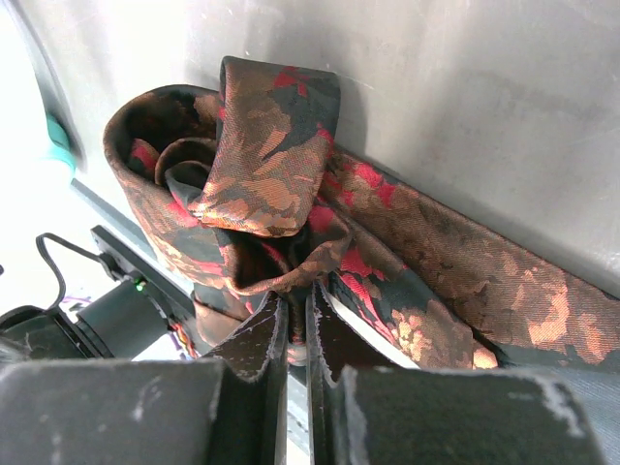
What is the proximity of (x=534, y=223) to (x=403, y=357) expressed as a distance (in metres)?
0.09

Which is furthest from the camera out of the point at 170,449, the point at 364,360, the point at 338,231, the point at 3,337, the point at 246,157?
the point at 3,337

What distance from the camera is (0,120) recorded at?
234mm

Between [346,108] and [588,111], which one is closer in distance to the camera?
[588,111]

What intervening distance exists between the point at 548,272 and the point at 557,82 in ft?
0.16

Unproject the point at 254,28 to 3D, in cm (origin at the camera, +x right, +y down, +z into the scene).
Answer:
(-1.8, -6.7, 12.3)

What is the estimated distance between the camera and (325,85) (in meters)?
0.11

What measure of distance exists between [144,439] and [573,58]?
0.313 ft

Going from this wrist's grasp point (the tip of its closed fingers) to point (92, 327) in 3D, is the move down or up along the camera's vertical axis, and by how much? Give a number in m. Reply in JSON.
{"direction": "down", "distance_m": 0.054}

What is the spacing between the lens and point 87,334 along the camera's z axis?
0.998ft

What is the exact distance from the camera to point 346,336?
90 millimetres

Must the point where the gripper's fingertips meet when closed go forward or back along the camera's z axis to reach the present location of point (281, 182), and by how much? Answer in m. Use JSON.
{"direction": "back", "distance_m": 0.044}

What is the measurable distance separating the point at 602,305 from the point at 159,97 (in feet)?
0.49

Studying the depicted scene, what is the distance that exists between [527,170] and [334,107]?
2.10 inches

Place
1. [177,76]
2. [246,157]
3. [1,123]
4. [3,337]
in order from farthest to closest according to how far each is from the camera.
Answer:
[3,337]
[1,123]
[177,76]
[246,157]

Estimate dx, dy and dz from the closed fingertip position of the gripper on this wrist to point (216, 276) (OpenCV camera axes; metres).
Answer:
(-0.033, -0.004, 0.002)

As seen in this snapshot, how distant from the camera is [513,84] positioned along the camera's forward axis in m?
0.08

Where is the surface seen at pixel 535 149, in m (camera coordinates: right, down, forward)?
(0.053, -0.020, 0.089)

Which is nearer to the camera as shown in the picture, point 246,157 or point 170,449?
point 170,449

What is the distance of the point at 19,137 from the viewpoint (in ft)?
0.81

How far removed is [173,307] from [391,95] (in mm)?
291

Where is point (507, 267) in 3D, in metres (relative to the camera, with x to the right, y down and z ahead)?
(0.055, 0.009, 0.106)

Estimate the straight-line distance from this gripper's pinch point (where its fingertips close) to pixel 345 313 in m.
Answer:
0.04

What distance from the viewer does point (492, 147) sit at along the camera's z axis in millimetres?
95

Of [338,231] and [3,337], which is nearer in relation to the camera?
[338,231]

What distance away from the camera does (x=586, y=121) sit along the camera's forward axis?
7.9 cm

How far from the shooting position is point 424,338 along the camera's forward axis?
0.414 feet
